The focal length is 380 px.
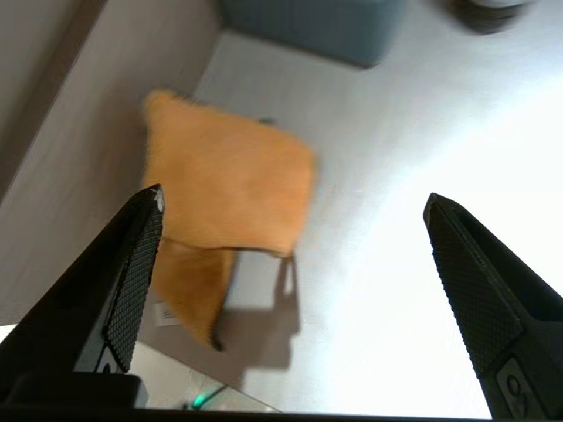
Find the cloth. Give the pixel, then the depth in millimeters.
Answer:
(230, 181), 288 millimeters

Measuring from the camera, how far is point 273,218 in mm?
302

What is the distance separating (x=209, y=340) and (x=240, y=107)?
21.9 centimetres

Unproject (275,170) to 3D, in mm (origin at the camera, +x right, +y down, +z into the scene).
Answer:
(-5, -33, 312)

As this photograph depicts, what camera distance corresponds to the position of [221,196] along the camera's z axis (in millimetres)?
283

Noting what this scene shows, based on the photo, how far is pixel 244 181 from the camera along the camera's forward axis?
294mm

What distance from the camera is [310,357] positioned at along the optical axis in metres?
0.324

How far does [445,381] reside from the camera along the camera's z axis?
0.312m

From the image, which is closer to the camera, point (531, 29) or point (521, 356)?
point (521, 356)

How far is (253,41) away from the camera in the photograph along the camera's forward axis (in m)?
0.384

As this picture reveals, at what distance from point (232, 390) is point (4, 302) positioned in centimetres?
19.0

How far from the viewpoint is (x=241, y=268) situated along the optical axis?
0.342 m

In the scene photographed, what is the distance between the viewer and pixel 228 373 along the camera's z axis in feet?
1.075

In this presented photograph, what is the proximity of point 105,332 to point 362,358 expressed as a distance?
28.3 cm

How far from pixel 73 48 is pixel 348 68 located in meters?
0.242

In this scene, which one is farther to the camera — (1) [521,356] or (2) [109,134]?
(2) [109,134]

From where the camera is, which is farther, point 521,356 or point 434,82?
point 434,82

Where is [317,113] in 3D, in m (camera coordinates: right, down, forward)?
(0.034, -0.092, 0.364)
